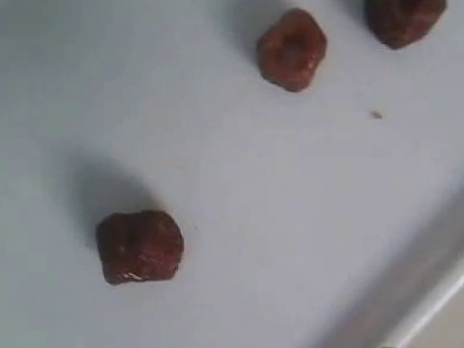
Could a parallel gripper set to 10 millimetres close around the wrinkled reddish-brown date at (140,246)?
no
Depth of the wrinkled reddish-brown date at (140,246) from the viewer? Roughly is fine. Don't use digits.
one hundred eighty-eight millimetres
